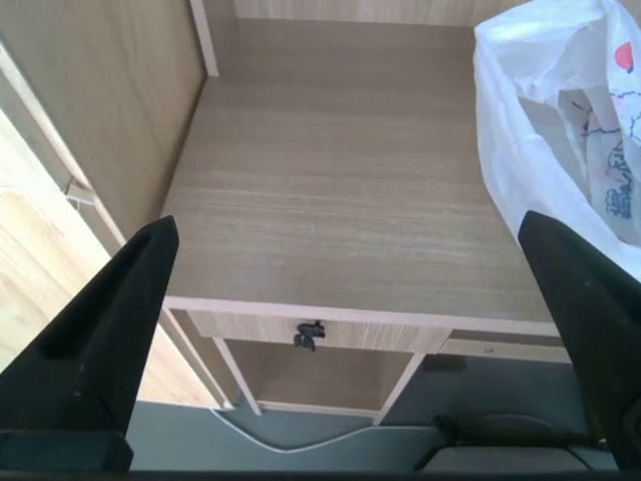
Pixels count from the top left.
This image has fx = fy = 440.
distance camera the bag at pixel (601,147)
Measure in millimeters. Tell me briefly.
It's 522 mm away.
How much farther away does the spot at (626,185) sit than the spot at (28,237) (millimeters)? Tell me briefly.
Estimated 91 mm.
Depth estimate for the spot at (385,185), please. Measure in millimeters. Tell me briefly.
It's 496 mm away.
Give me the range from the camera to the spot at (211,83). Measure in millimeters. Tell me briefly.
It's about 588 mm away.
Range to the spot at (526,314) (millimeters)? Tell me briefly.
I'd estimate 410 mm.
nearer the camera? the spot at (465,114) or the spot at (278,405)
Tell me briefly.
The nearer one is the spot at (465,114).
